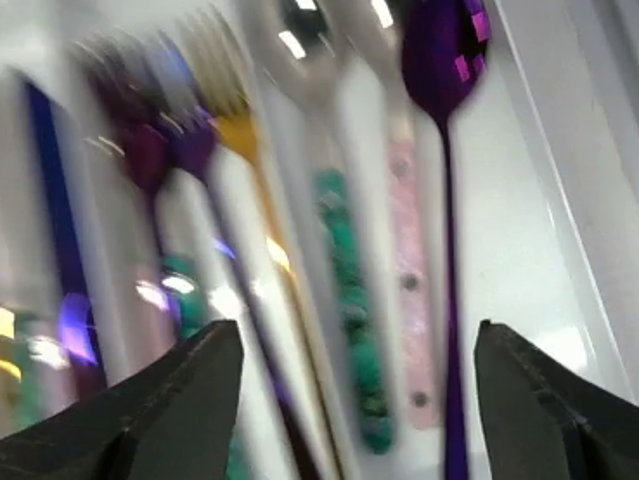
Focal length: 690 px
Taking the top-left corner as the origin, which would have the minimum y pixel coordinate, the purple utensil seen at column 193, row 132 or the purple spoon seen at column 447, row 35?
the purple spoon
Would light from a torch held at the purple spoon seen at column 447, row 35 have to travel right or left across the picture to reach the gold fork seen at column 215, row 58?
left
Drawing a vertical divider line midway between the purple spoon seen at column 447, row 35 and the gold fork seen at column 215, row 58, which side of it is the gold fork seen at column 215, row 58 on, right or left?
left
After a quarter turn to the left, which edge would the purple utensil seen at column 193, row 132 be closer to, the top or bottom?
bottom
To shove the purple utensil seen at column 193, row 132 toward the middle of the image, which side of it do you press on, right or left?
left
